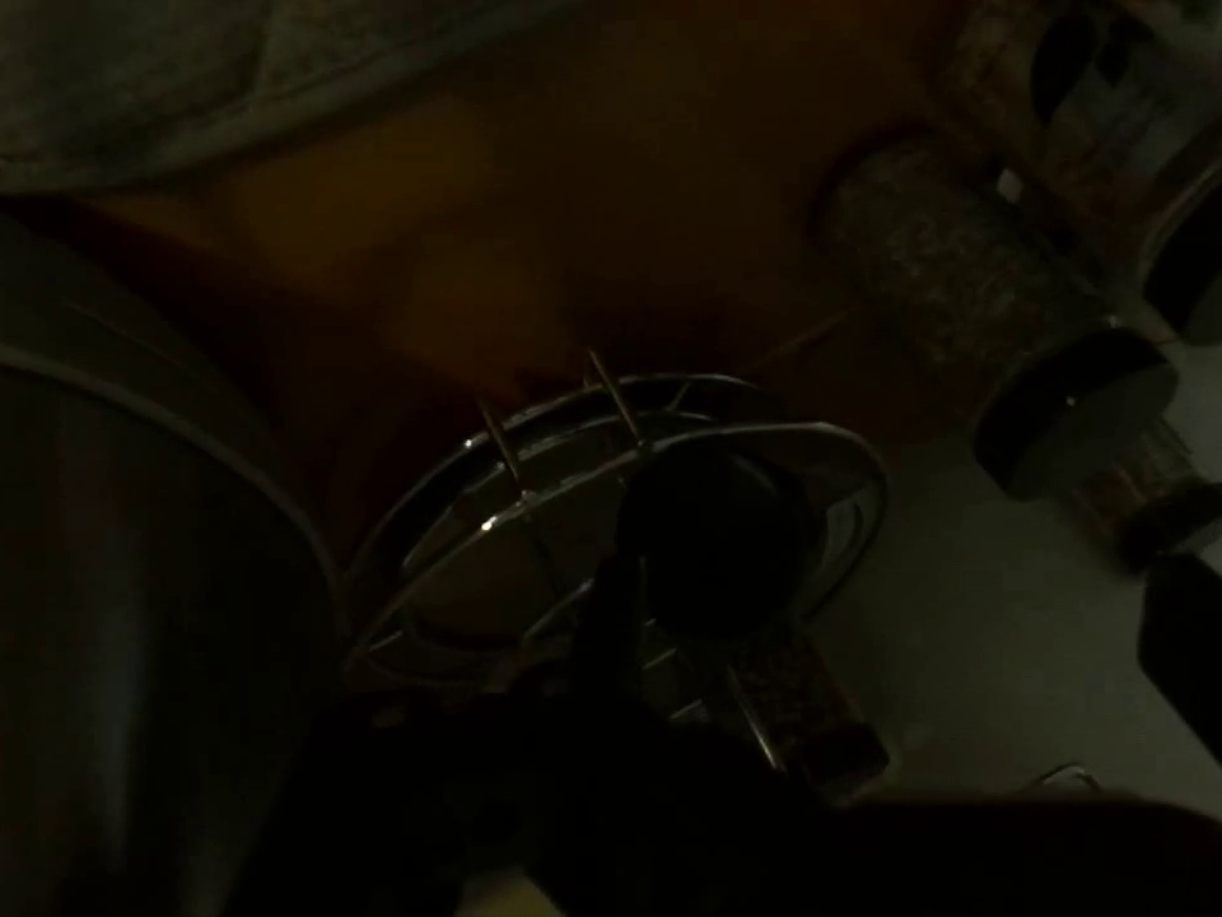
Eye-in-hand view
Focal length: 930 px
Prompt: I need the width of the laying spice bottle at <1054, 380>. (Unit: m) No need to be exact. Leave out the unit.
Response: 0.04

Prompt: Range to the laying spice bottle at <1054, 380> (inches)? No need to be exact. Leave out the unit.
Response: 8

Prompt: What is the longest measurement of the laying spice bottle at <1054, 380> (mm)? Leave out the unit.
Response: 97

